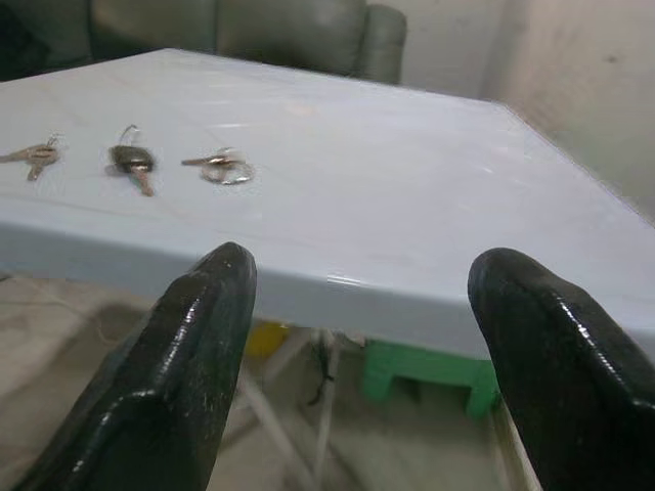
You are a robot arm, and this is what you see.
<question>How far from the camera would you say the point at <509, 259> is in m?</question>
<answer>0.090</answer>
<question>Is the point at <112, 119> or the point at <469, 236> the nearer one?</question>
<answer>point at <469, 236></answer>
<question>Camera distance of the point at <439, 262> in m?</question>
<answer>0.264</answer>
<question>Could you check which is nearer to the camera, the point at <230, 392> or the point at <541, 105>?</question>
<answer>point at <230, 392></answer>
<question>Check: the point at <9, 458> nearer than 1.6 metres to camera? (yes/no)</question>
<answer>Yes</answer>
